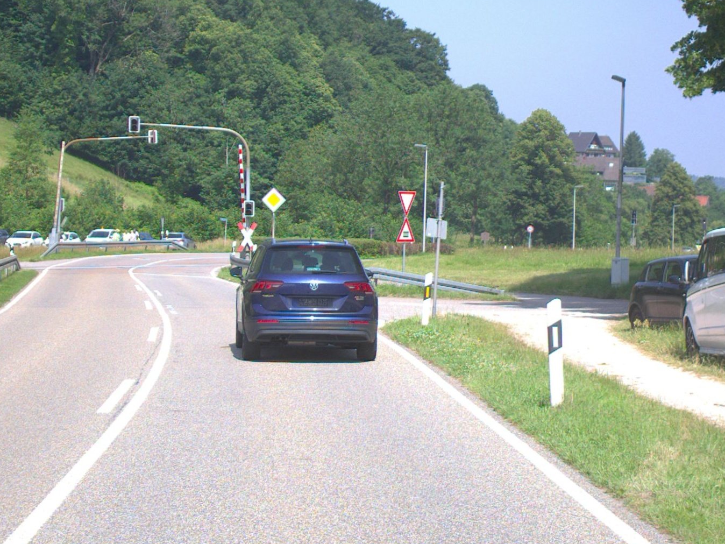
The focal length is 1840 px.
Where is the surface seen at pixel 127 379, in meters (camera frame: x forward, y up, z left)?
(21.69, -1.26, 2.77)

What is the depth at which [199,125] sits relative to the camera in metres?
74.8

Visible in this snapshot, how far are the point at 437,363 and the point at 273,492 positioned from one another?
42.6 ft

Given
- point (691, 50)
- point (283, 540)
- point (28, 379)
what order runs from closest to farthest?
1. point (283, 540)
2. point (28, 379)
3. point (691, 50)

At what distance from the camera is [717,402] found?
1915cm

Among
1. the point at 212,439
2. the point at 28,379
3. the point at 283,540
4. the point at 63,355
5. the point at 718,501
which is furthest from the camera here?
the point at 63,355

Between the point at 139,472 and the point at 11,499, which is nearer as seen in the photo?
the point at 11,499

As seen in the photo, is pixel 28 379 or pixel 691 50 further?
pixel 691 50

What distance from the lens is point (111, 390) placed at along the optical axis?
19.9 m

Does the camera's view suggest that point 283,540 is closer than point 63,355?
Yes

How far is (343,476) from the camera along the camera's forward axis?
12.7m

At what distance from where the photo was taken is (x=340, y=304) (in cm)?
2358

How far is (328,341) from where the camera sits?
23582 mm

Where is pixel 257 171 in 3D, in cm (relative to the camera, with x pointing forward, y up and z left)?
(7548, 408, 429)

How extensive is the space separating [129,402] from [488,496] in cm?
744

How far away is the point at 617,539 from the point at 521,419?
673 centimetres

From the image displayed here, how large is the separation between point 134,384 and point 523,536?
36.6 ft

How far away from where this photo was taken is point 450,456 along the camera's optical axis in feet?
46.7

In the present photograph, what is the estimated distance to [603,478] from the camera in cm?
1260

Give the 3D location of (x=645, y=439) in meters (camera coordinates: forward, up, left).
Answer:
(14.41, -1.30, -2.21)

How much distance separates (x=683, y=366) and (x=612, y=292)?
27985 millimetres

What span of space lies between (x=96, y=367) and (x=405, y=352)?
545 cm

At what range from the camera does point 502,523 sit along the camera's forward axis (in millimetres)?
10694
